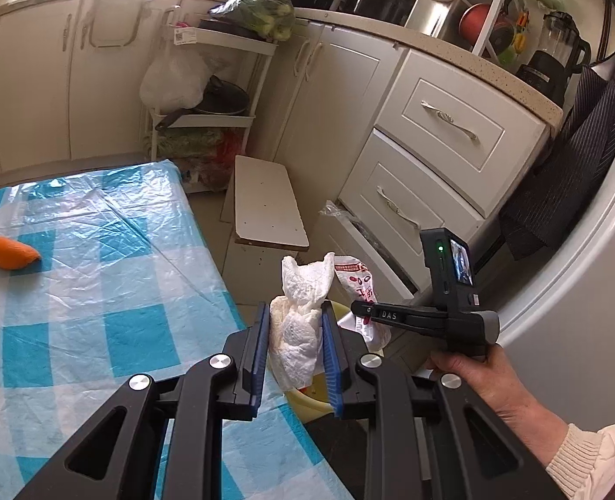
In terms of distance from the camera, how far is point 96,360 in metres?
0.143

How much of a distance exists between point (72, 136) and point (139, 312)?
100.4 cm

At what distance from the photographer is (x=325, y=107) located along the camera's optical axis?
681 millimetres

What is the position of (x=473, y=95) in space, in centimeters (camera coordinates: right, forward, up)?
(31.7, 36.9, 28.3)

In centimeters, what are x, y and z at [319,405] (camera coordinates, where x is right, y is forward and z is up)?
(2.0, 35.2, -23.1)

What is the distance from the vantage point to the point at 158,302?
201 mm

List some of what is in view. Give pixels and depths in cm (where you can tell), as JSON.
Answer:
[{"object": "bin", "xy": [306, 400], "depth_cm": 35.3}, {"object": "orange peel", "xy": [10, 253]}, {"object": "table", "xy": [75, 308], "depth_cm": 15.9}, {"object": "rack", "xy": [215, 121], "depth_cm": 77.3}, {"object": "low white stool", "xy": [267, 203], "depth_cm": 65.9}, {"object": "crumpled white paper towel", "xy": [299, 333], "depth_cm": 10.4}]

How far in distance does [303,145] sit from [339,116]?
0.171m

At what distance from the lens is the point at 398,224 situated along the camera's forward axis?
1.900ft

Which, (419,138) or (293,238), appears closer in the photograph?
(419,138)

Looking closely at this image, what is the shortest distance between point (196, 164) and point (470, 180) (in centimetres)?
85.8

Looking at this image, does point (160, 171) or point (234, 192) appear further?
point (234, 192)

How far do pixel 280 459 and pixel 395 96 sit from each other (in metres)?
0.644

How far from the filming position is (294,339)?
10.4cm

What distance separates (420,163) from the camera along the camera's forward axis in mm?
511

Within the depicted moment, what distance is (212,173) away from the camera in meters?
0.931

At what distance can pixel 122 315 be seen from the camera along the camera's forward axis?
178mm

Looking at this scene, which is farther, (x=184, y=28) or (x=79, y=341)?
(x=184, y=28)
